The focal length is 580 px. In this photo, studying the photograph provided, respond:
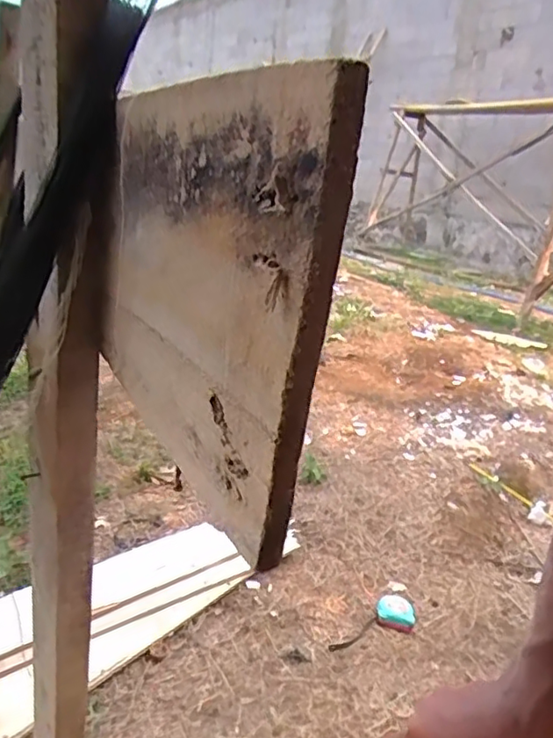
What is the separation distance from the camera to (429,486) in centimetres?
152.2

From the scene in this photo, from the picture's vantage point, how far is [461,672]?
1.009 m

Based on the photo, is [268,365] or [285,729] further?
[285,729]

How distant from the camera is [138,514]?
53.38 inches

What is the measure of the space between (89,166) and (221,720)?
819 millimetres

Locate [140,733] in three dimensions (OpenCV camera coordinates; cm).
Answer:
(-19.4, 51.7, 83.0)

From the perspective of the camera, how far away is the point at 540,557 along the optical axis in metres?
1.387

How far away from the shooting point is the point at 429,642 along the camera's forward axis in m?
1.068

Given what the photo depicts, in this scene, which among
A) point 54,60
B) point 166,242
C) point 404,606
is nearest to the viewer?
point 166,242

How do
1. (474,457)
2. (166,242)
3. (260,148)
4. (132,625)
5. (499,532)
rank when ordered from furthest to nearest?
(474,457) > (499,532) > (132,625) > (166,242) > (260,148)

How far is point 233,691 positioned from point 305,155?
0.939 metres

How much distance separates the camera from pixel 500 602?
47.62 inches

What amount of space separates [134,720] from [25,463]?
32.62 inches

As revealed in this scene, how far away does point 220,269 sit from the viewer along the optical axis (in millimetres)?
214

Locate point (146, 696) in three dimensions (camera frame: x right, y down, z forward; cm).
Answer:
(-19.8, 49.8, 88.9)

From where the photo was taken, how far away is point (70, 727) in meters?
0.554

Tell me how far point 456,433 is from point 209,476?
168.1 cm

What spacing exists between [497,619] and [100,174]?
3.798 feet

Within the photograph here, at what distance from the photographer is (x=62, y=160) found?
0.327m

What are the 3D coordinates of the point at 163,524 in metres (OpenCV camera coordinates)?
(-0.257, 0.355, 1.330)

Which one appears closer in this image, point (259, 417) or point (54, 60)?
point (259, 417)

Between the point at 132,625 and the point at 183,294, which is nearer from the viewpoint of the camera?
the point at 183,294

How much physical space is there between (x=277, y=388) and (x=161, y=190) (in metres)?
0.132
